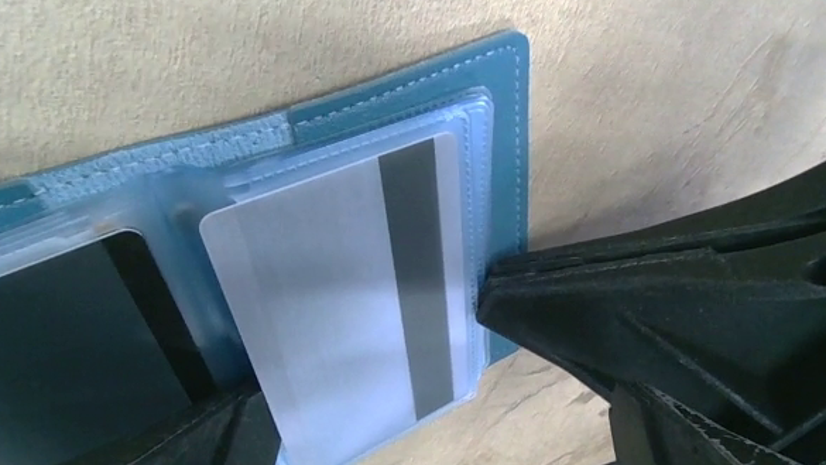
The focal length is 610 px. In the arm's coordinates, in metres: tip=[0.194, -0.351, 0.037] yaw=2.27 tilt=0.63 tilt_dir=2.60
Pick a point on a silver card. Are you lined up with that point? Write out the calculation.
Silver card: pixel (342, 314)
Where the gripper would land if it went straight down: (415, 349)
Error right in the picture ≈ -0.018 m
Error up in the picture ≈ 0.020 m
Picture right, in the arm's axes = (cos(yaw), sin(yaw)) = (cos(2.27), sin(2.27)) = (-0.644, 0.765)
Picture up, in the arm's axes = (-sin(yaw), cos(yaw)) = (-0.765, -0.644)
Move = error right × picture right + error up × picture up = -0.018 × (-0.644, 0.765) + 0.020 × (-0.765, -0.644) = (-0.004, -0.027) m
Target = tip + move = (0.194, -0.351) + (-0.004, -0.027) = (0.190, -0.378) m
Distance to move = √((-0.004)² + (-0.027)²) = 0.027 m
Lined up (within 0.02 m)? 0.027 ≥ 0.02, so no
